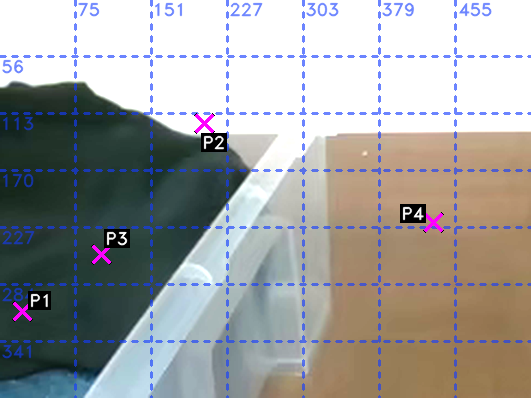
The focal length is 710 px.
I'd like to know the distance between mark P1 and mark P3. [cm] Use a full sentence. The segment joining mark P1 and mark P3 has a length of 3.1 cm.
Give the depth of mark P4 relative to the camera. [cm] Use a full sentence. The camera is separated from mark P4 by 48.5 cm.
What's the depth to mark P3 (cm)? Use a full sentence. The camera is separated from mark P3 by 25.7 cm.
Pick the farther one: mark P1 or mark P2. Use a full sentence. Ranking mark P1 and mark P2 by depth, the farther comes out as mark P2.
